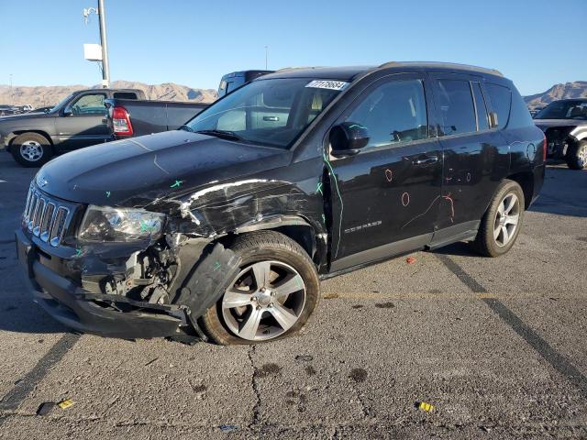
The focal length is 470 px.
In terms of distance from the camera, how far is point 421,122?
13.0 feet

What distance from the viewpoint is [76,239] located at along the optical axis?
107 inches

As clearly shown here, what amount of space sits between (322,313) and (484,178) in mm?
2090

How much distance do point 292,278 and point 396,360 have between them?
0.87 meters

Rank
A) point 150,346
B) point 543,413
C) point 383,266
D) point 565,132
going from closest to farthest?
point 543,413 < point 150,346 < point 383,266 < point 565,132

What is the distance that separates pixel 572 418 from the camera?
8.34 ft

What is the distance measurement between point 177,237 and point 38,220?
1.01m

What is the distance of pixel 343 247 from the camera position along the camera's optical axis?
11.6ft

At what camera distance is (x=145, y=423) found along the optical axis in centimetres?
249

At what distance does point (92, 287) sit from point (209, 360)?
89cm

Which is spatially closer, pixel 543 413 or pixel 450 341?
pixel 543 413

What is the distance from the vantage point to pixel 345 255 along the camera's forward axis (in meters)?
3.58

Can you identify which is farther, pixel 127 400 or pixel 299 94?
pixel 299 94

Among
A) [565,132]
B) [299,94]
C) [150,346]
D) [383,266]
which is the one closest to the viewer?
[150,346]

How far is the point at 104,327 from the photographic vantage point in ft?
8.96

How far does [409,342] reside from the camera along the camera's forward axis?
335 cm

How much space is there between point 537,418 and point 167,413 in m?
1.99

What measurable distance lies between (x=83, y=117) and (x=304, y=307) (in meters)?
10.1

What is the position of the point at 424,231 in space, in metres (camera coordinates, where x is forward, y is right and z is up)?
(4.09, 1.13, -0.10)

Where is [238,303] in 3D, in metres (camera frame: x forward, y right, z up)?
(3.08, -0.35, -0.55)

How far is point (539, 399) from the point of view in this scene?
2.71 meters

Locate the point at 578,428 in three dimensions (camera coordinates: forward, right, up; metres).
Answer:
(2.46, 1.48, -1.08)

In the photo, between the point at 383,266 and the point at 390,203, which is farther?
the point at 383,266
